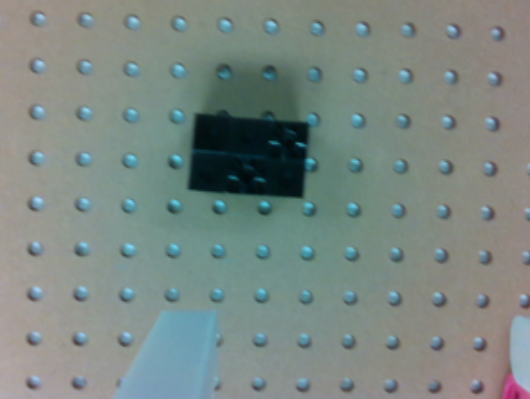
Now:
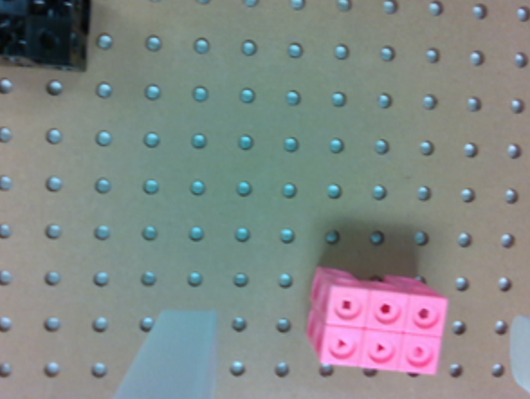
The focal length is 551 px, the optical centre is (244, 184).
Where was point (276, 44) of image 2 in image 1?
[472, 163]
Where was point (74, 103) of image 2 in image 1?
[282, 222]
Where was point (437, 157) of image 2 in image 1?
out of view
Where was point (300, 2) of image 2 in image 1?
[494, 124]
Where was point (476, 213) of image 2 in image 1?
out of view
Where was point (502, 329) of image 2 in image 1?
out of view
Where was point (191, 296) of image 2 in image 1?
out of view
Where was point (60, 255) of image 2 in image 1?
[266, 363]
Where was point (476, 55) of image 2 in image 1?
out of view
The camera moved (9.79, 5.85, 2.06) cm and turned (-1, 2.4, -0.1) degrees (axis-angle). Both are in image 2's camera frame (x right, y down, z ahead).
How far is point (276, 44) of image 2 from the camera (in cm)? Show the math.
Same point in image 1: (472, 163)
Lens distortion: small
With the camera's turn undone = (472, 163) rotated by (1, -2.4, 0.1) degrees = (446, 154)
Shift in x = 446 - 276 = 170 px
Pixels from centre = 446 - 244 = 202 px
Depth = (focal length × move right - pixels from centre × move ahead) / shift = (551 × 9.79 - 202 × 2.06) / 170 = (5394.29 - 416.12) / 170 = 4978.17 / 170 = 29.3 cm
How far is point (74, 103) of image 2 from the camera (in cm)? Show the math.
Same point in image 1: (282, 222)
Lens distortion: small
With the camera's turn undone = (282, 222) rotated by (1, -2.4, 0.1) degrees = (259, 212)
Shift in x = 259 - 74 = 185 px
Pixels from centre = 259 - 244 = 15 px
Depth = (focal length × move right - pixels from centre × move ahead) / shift = (551 × 9.79 - 15 × 2.06) / 185 = (5394.29 - 30.9) / 185 = 5363.39 / 185 = 29.0 cm
